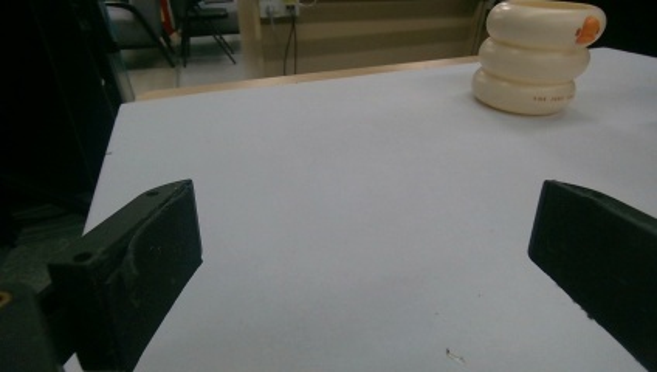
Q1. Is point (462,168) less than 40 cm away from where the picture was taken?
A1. Yes.

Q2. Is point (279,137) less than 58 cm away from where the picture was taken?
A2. Yes.

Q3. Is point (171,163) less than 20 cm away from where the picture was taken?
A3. No.

